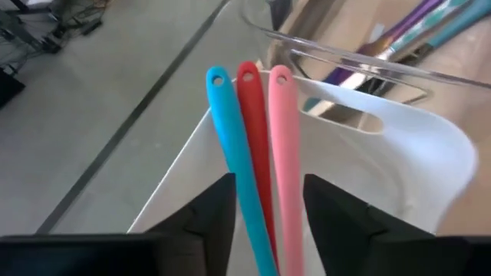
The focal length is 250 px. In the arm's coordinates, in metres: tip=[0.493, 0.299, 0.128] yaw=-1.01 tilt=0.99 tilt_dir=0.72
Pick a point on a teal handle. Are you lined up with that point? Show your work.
Teal handle: at (459, 23)
Where the gripper would land if lowered straight down: (282, 212)
Gap right in the picture ≈ 0.178 m
Gap up in the picture ≈ 0.176 m
Picture right, in the arm's axes = (cos(yaw), sin(yaw)) = (cos(-1.01), sin(-1.01)) = (0.532, -0.847)
Picture up, in the arm's axes = (-sin(yaw), cos(yaw)) = (0.847, 0.532)
Move = gap right · picture right + gap up · picture up = 0.178 · (0.532, -0.847) + 0.176 · (0.847, 0.532) = (0.244, -0.057) m
New position = tip + move = (0.493, 0.299) + (0.244, -0.057) = (0.737, 0.242) m
Distance to move = √(0.244² + (-0.057)²) = 0.251 m
Lined up (within 0.02 m)? 0.251 ≥ 0.02, so no
